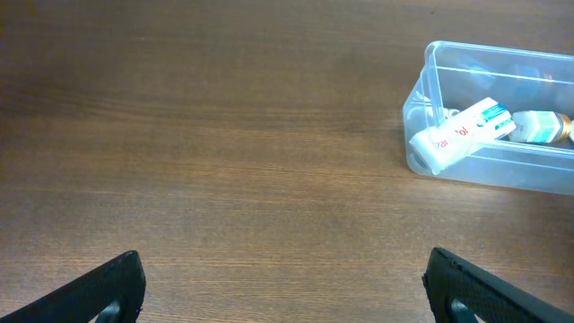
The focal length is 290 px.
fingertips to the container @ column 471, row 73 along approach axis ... 0.29 m
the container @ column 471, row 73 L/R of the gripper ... right
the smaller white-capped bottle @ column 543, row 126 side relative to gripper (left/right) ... right
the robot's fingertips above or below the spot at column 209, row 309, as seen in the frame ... above
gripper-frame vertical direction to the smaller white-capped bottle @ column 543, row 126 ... down
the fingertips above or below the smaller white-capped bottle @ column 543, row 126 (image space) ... below
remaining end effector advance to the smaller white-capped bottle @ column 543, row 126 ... 0.27 m
